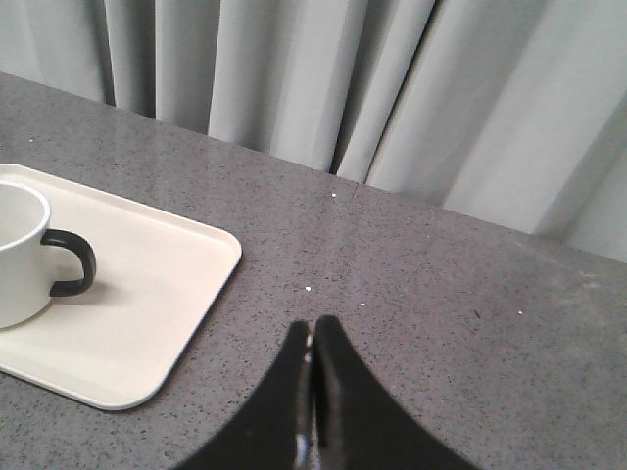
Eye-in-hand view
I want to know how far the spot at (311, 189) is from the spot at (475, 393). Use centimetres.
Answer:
Approx. 32 cm.
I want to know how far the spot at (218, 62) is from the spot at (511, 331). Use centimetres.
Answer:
Approx. 48 cm.
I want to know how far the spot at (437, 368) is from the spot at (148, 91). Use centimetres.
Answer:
Approx. 57 cm.
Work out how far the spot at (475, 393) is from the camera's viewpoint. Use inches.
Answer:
Approx. 17 in.
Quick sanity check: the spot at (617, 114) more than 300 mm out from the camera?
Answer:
Yes.
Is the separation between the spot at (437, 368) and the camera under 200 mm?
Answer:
No.
